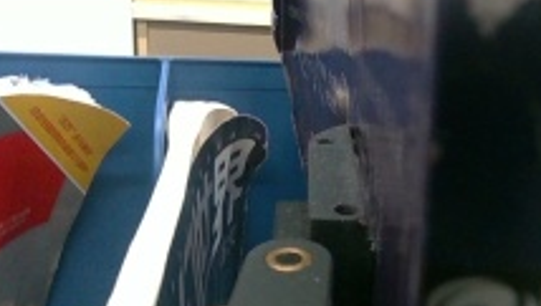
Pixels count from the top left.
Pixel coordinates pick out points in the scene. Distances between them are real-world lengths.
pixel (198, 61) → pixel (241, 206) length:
7 cm
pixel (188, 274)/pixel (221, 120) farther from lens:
pixel (221, 120)
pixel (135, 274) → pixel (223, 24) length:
138 cm
